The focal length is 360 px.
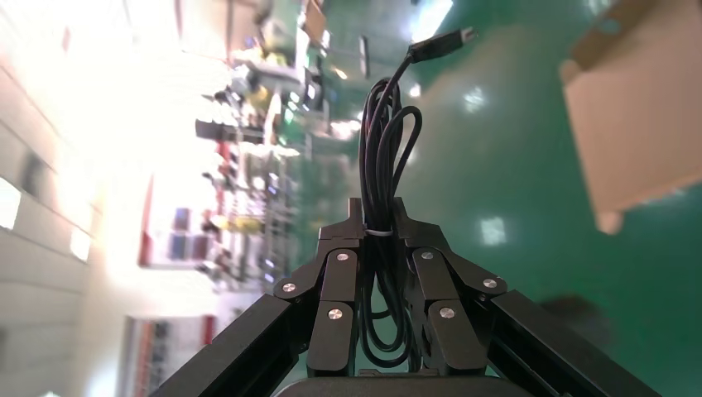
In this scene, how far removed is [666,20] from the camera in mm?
429

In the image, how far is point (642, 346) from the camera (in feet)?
1.579

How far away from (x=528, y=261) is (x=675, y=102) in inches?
13.44

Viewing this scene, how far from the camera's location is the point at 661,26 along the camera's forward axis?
434 mm

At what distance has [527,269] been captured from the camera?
0.672m

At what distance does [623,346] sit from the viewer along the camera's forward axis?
0.504m

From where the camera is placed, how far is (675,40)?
420 mm

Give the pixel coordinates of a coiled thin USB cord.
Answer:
[381,131]

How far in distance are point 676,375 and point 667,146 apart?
28.4cm

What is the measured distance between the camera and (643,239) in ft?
1.609

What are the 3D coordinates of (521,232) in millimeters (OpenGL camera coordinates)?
(328, -58, -692)

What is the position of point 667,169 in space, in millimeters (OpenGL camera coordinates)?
(388, 41, -439)

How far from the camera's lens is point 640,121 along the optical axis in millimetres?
461

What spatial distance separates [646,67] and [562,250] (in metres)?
0.296
